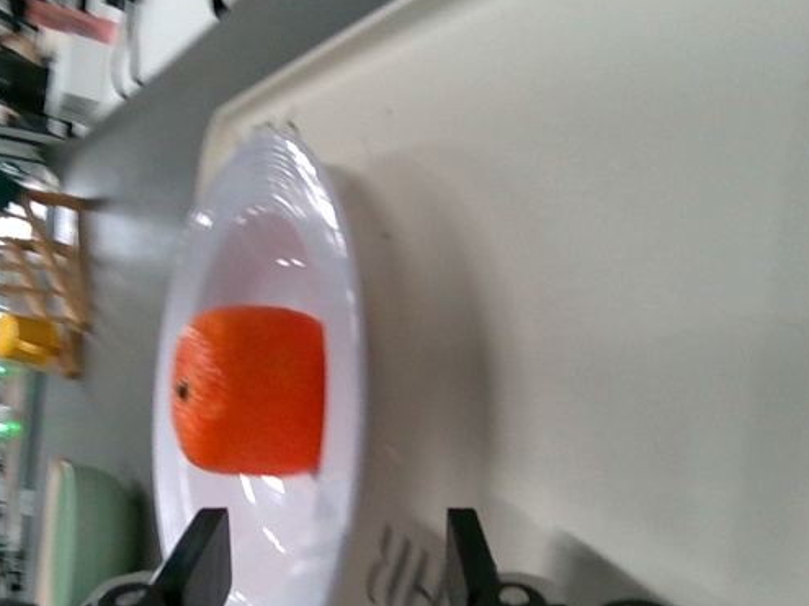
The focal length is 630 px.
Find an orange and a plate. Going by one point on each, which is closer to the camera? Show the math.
Orange: pixel (254, 391), depth ≈ 21.5 cm
Plate: pixel (270, 244), depth ≈ 28.3 cm
Depths: 21.5 < 28.3
Answer: orange
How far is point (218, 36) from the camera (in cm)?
46.2
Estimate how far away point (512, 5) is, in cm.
18.9
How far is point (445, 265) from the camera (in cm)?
20.5
